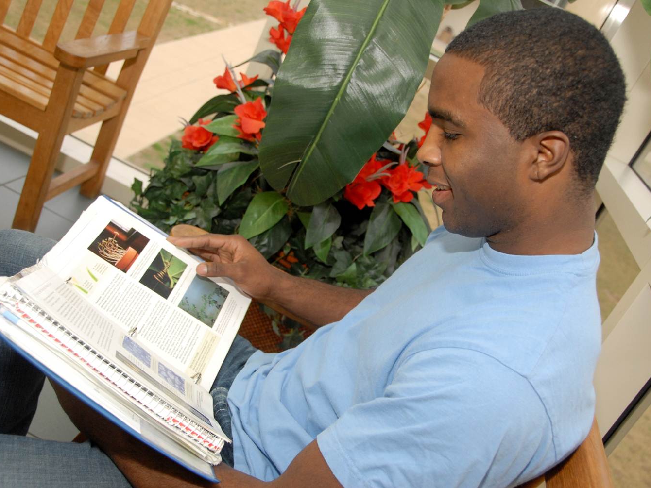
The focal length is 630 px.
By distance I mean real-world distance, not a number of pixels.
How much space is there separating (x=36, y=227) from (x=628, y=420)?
1920 millimetres

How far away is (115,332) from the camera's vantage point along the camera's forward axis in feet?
3.14

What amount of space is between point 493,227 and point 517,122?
16 centimetres

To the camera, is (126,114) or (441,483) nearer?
(441,483)

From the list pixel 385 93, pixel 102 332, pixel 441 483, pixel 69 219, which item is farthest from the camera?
pixel 69 219

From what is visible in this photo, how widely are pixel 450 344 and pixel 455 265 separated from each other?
224mm

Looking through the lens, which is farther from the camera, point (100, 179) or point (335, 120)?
point (100, 179)

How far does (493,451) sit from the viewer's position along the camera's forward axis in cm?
72

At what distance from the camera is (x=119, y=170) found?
2766 mm

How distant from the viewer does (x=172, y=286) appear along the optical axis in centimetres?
117

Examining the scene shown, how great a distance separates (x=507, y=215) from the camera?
866 mm

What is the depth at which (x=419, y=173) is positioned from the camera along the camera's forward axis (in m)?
1.60

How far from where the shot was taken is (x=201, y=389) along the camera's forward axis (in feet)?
3.55

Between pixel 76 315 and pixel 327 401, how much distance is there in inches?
15.5

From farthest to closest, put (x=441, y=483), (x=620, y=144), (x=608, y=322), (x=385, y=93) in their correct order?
(x=620, y=144), (x=608, y=322), (x=385, y=93), (x=441, y=483)

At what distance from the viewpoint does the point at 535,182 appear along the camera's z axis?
83 centimetres

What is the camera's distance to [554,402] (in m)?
0.76

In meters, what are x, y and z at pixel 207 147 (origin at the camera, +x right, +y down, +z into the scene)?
(-0.32, -0.26, 1.73)

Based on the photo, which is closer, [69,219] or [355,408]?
[355,408]

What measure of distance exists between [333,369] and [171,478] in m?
0.29

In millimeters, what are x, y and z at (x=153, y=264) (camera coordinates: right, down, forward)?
(-313, 37, 1155)

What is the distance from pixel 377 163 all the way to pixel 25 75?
1.34 meters

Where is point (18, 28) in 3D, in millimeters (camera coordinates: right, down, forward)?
(-1159, -814, 2407)
